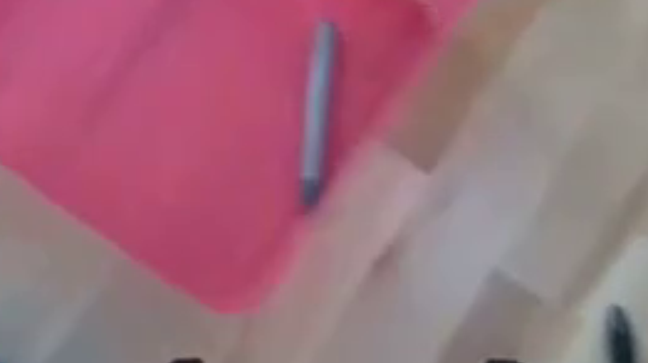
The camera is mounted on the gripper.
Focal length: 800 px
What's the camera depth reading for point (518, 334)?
Estimated at 34.0 cm.
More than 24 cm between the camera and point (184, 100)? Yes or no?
yes
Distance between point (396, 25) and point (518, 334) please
Somewhere around 14.8 cm.
